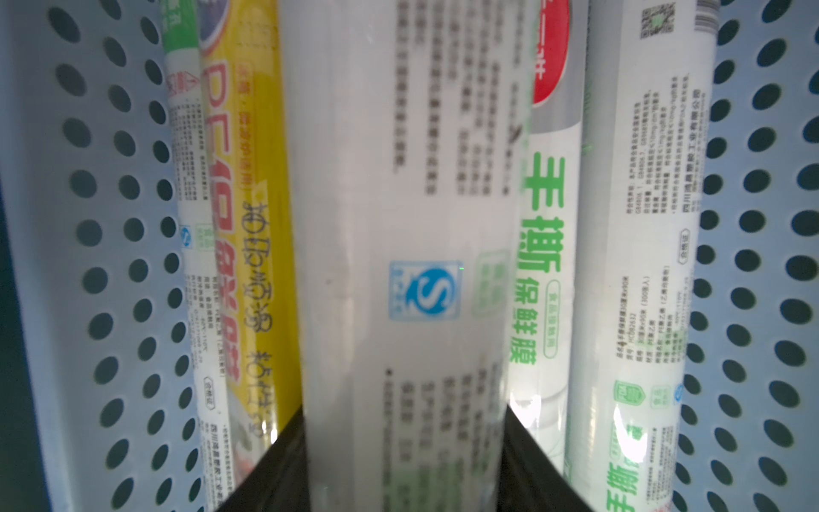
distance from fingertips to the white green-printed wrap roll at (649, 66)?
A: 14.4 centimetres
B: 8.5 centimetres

A: 14.4 centimetres

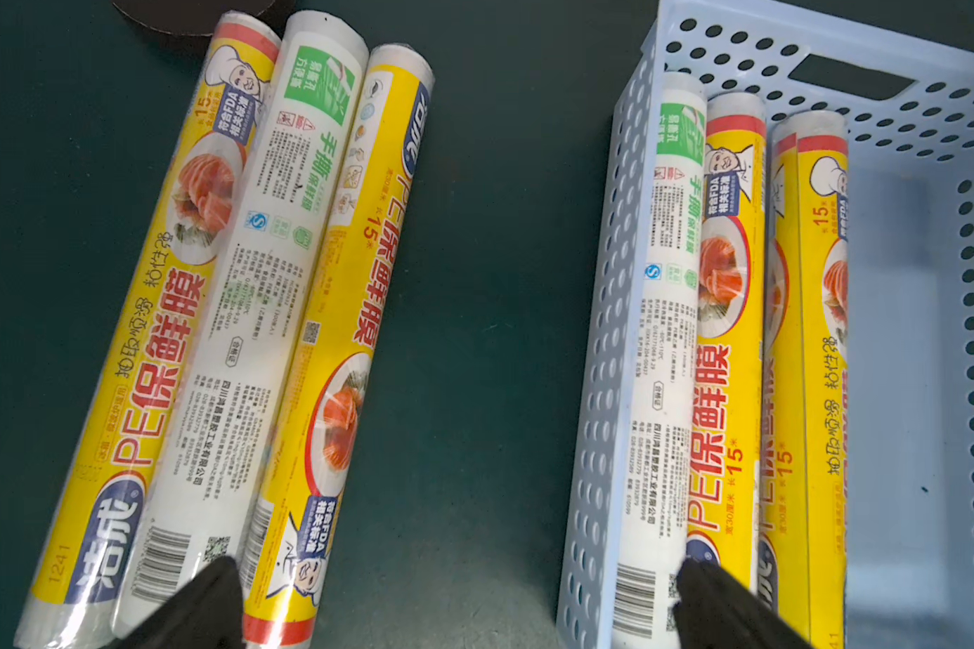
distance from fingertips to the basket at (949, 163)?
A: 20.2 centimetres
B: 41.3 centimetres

B: 41.3 centimetres

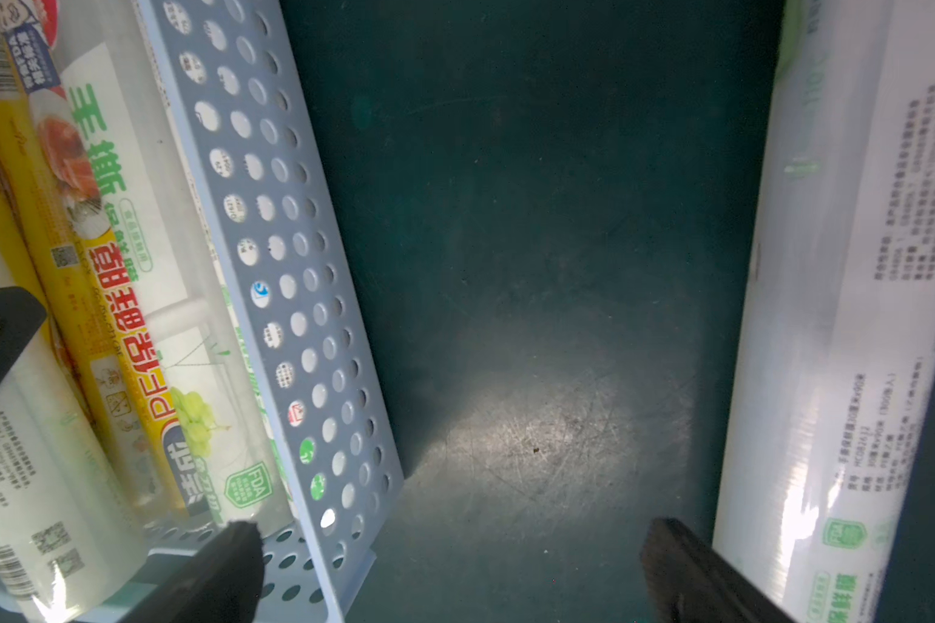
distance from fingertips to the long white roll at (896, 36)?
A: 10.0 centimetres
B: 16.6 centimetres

B: 16.6 centimetres

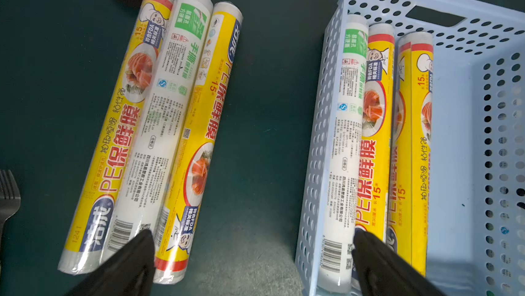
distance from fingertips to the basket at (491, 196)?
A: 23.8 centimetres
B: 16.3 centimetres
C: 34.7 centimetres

C: 34.7 centimetres

